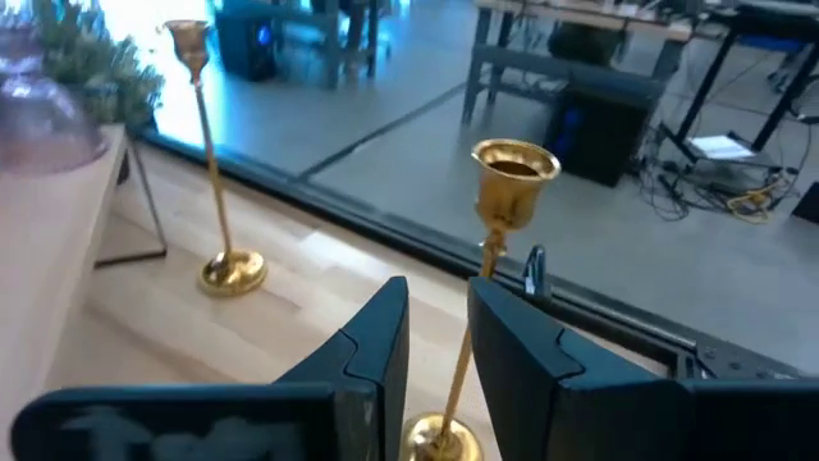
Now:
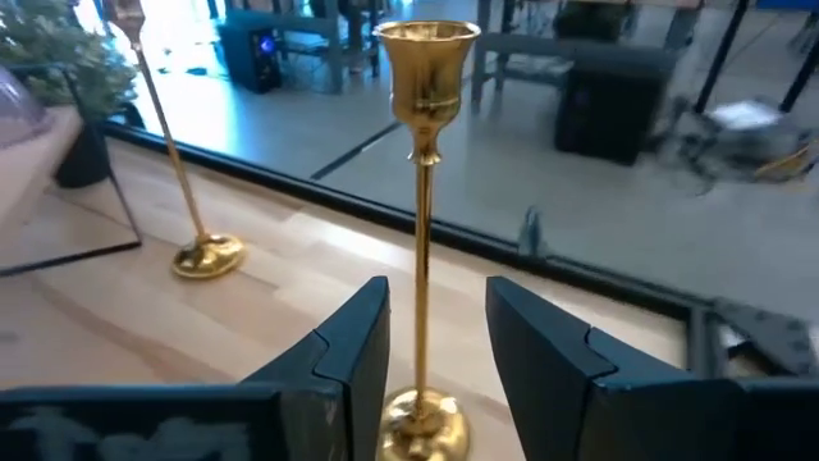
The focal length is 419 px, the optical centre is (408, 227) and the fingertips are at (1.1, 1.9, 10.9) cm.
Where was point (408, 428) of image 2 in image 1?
[431, 453]
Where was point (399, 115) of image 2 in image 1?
[482, 217]
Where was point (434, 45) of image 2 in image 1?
[518, 182]
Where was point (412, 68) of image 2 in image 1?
[498, 196]
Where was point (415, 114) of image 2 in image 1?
[495, 219]
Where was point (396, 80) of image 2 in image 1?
[482, 195]
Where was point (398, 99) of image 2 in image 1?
[482, 204]
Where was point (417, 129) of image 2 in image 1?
[491, 229]
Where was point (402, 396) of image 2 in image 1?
[423, 421]
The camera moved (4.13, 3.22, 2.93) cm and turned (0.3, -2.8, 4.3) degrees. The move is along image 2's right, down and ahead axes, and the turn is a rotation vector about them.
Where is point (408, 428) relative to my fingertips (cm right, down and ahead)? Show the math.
Same point in image 1: (431, 453)
Lens distortion: small
Without the rotation = (431, 453) rotated by (-0.3, 2.8, -4.3) degrees = (469, 454)
Parallax in x = 469 − 408 = 61 px
Pixels from centre = 469 − 408 = 61 px
Depth = (focal length × move right − pixels from centre × move ahead) / parallax = (419 × 4.13 − 61 × 2.93) / 61 = (1730.47 − 178.73) / 61 = 1551.74 / 61 = 25.4 cm
Right of the camera = (x − centre x) × depth / focal length = (408 − 408) × 25.4 / 419 = 0.0 cm
Down from the camera = (y − centre y) × depth / focal length = (428 − 227) × 25.4 / 419 = 12.2 cm
From the fingertips = (right, down, depth) − fingertips = (0.0, 12.2, 25.4) − (1.1, 1.9, 10.9) = (-1.1, 10.3, 14.5) cm
Is that point where the fingertips would close? no
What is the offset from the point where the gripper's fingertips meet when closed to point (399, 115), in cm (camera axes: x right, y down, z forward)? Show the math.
Same point in image 1: (482, 217)
Lens distortion: small
Without the rotation = (482, 217) rotated by (-0.3, 2.8, -4.3) degrees = (502, 213)
Parallax in x = 502 − 399 = 103 px
Pixels from centre = 502 − 408 = 94 px
Depth = (focal length × move right − pixels from centre × move ahead) / parallax = (419 × 4.13 − 94 × 2.93) / 103 = (1730.47 − 275.42) / 103 = 1455.05 / 103 = 14.1 cm
Right of the camera = (x − centre x) × depth / focal length = (399 − 408) × 14.1 / 419 = -0.3 cm
Down from the camera = (y − centre y) × depth / focal length = (115 − 227) × 14.1 / 419 = -3.8 cm
From the fingertips = (right, down, depth) − fingertips = (-0.3, -3.8, 14.1) − (1.1, 1.9, 10.9) = (-1.4, -5.7, 3.2) cm
Is that point where the fingertips would close? no
